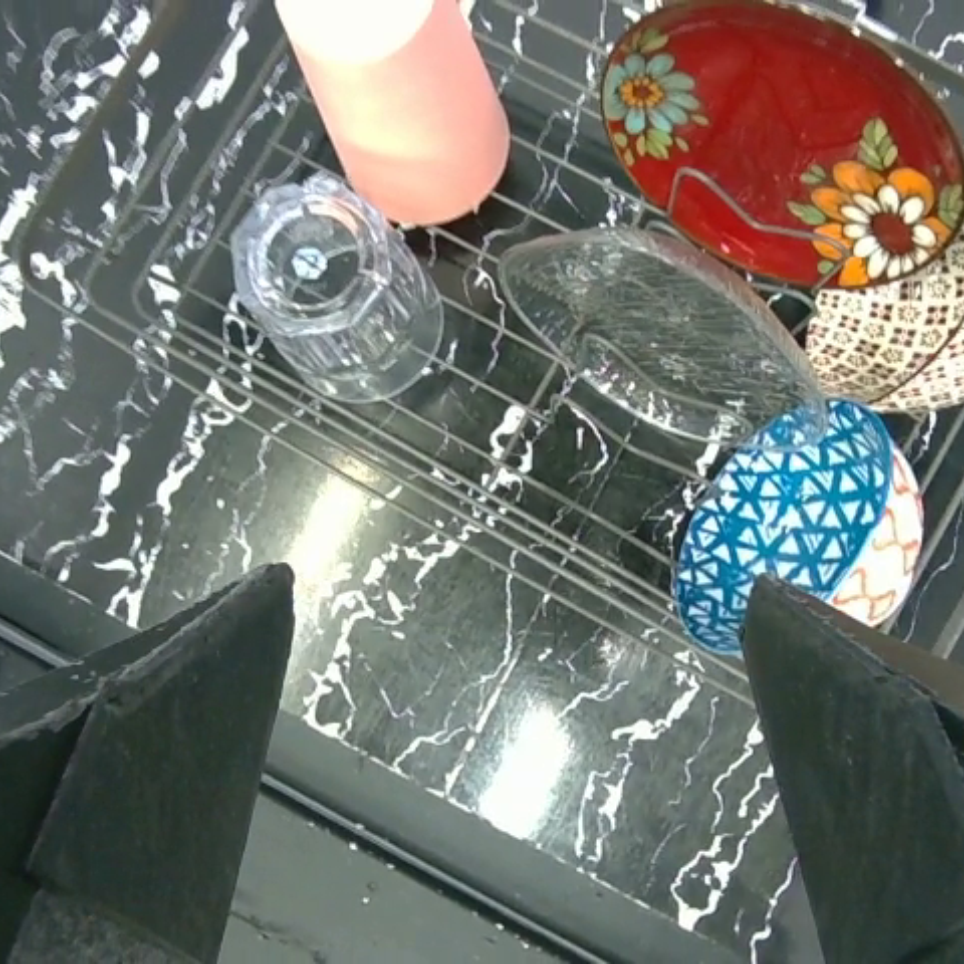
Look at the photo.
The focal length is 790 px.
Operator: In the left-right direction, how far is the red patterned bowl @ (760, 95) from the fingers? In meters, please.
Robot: Right: 0.099m
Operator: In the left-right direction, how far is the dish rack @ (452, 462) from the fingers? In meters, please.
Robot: Left: 0.033m
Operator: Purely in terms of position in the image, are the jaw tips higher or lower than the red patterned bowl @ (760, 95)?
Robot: Lower
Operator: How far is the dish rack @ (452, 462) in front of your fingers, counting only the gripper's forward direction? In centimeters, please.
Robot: Around 20.0cm
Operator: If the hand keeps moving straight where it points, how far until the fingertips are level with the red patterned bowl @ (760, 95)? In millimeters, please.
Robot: Around 243mm
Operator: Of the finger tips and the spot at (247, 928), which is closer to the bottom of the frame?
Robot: The spot at (247, 928)
